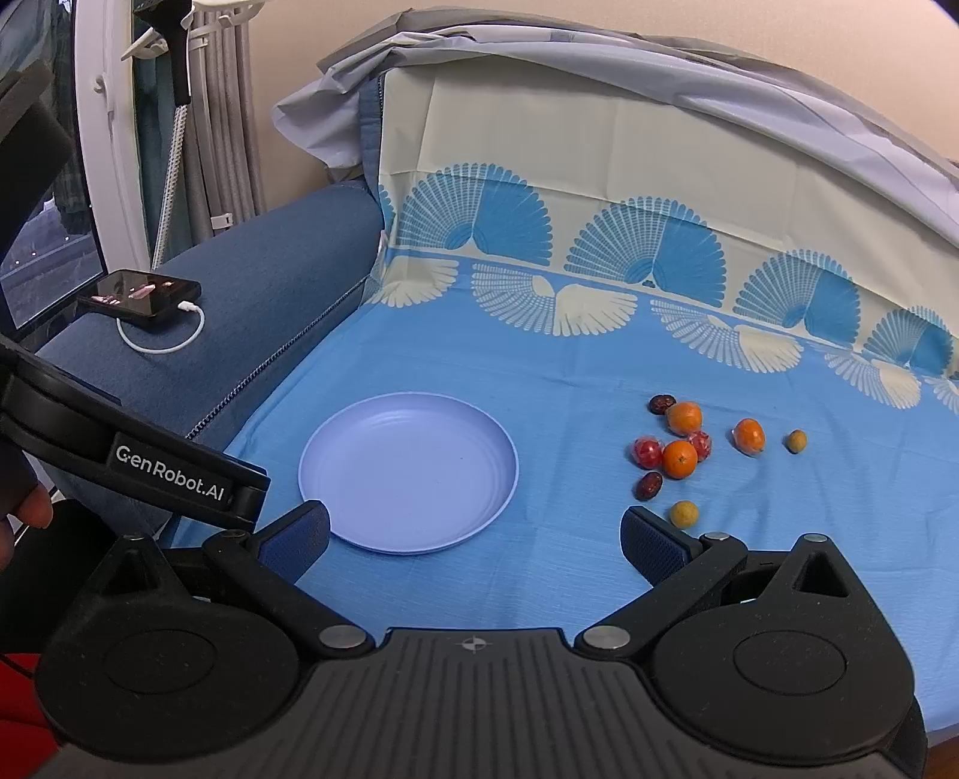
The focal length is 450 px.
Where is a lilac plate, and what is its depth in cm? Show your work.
Pixel: (324, 480)
Edges: (298, 473), (518, 473)
Apparent span = 518 - 298 = 220 px
Actual span ~ 19.7 cm
Depth = focal length * actual span / apparent span = 450 * 19.7 / 220 = 40.3 cm
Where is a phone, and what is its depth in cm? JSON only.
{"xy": [141, 297], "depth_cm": 34.2}
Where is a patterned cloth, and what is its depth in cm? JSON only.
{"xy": [600, 210], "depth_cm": 65.2}
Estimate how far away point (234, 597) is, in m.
0.071
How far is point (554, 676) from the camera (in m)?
0.050
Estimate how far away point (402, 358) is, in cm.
57.1
